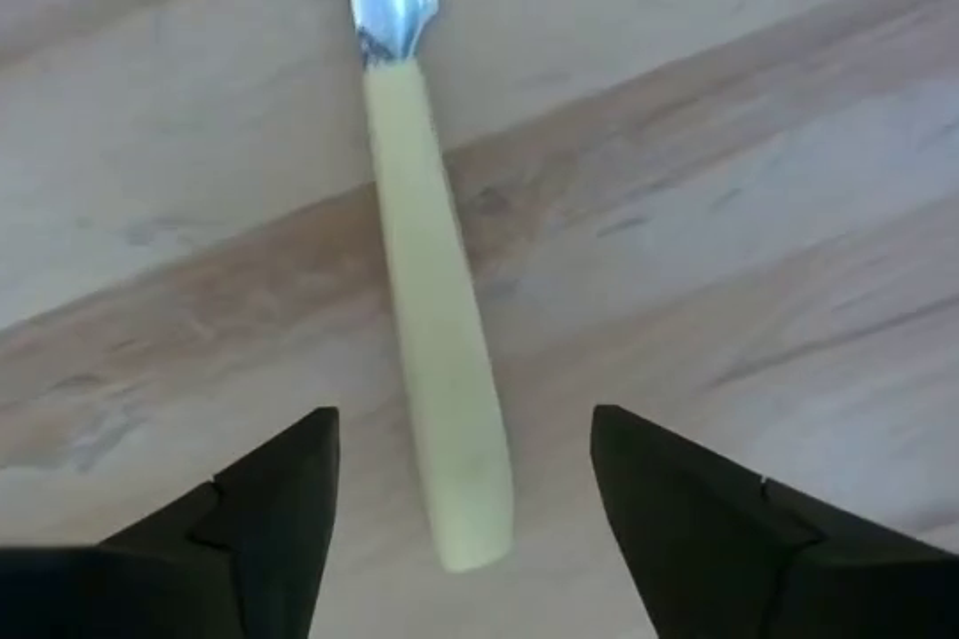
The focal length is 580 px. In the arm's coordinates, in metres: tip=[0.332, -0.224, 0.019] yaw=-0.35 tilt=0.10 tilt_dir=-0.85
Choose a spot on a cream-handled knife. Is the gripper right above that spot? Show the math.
Cream-handled knife: at (432, 338)
Going straight down, the gripper lands at: (455, 403)
Gap right in the image ≈ -0.004 m
Gap up in the image ≈ 0.014 m
Image right, in the arm's axes = (cos(yaw), sin(yaw)) = (cos(-0.35), sin(-0.35)) = (0.939, -0.343)
Image up, in the arm's axes = (-sin(yaw), cos(yaw)) = (0.343, 0.939)
Move = gap right × image right + gap up × image up = -0.004 × (0.939, -0.343) + 0.014 × (0.343, 0.939) = (0.001, 0.015) m
Target = tip + move = (0.332, -0.224) + (0.001, 0.015) = (0.333, -0.209) m
Distance to move = √(0.001² + 0.015²) = 0.015 m
Lined up (within 0.02 m)? 0.015 < 0.02, so yes
